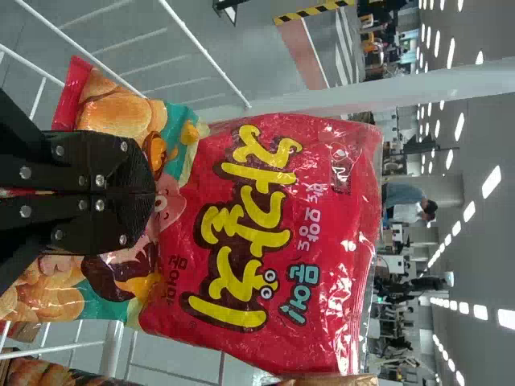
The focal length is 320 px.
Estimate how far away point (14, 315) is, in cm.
14.6
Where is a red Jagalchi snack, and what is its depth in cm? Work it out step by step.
Position in the image: (267, 252)
Edge pixels: (246, 360), (281, 114)
Size in pixels = sqrt((281 - 246)^2 + (360 - 114)^2) = 248 px
Physical size: about 14.6 cm
Distance = focal length * physical size / size in pixels = 320 * 14.6 / 248 = 18.8 cm
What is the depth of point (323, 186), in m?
0.185
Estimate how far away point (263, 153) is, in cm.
18.9
